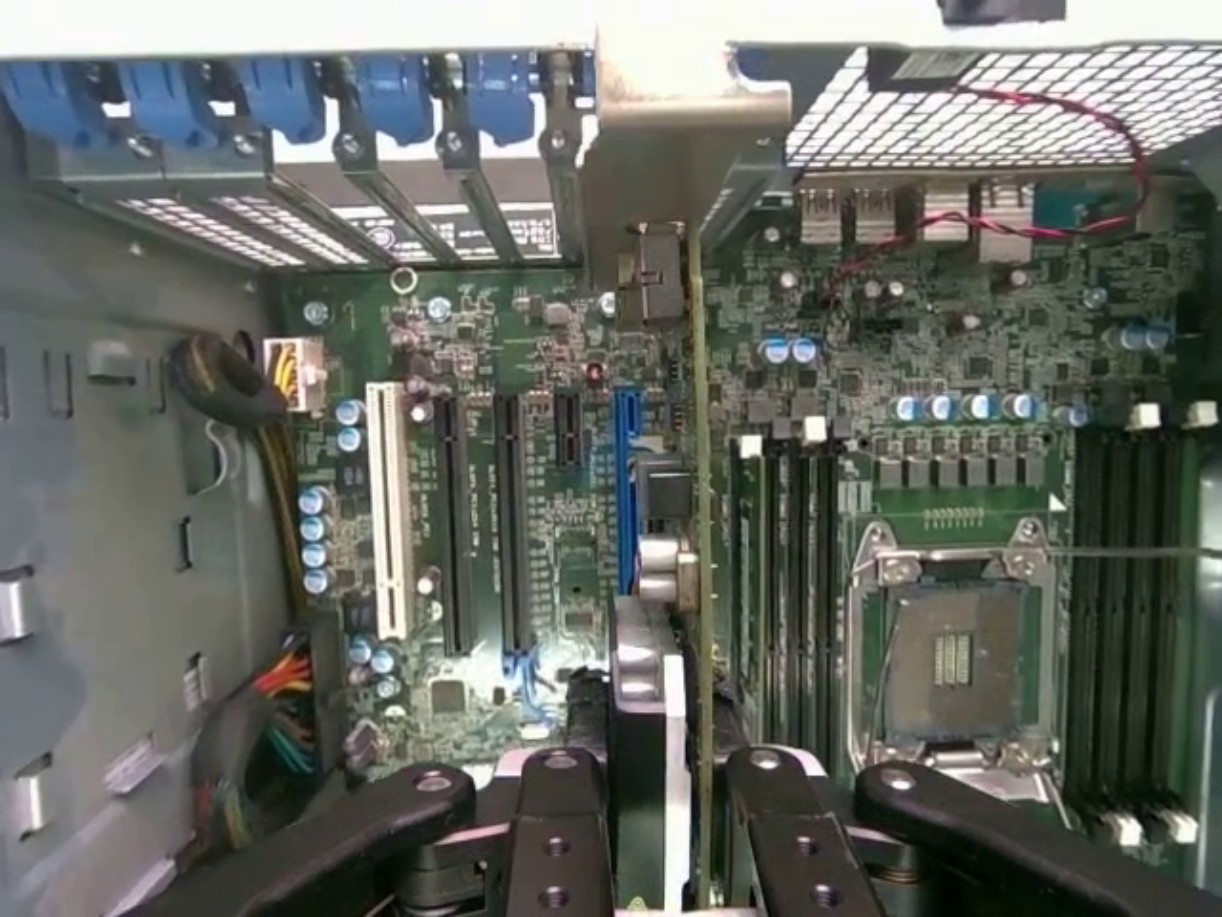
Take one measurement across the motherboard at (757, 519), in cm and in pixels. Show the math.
Physical size ≈ 31.0 cm
Endpoints: (300, 507), (1184, 532)
Apparent size = √((1184 − 300)² + (532 − 507)²) = 884 px
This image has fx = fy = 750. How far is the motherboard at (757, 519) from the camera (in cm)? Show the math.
Distance = focal length × physical size ÷ apparent size = 750 × 31.0 ÷ 884 = 26.3 cm
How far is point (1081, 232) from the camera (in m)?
0.252
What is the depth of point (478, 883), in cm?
9.3
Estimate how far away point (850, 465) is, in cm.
26.4
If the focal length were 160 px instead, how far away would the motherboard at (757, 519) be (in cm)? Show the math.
Distance = focal length × physical size ÷ apparent size = 160 × 31.0 ÷ 884 = 5.6 cm
